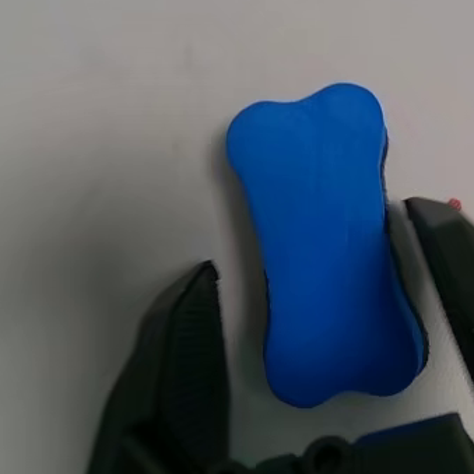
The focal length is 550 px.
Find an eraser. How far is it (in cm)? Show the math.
Position in the image: (320, 262)
Endpoints: (299, 100), (352, 391)
Span in pixels = √((352 − 299)² + (391 − 100)²) = 296 px
Physical span ≈ 7.4 cm
Distance = focal length × physical span / span in pixels = 550 × 7.4 / 296 = 13.8 cm
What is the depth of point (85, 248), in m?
0.163
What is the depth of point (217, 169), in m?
0.163
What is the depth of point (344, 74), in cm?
16.4
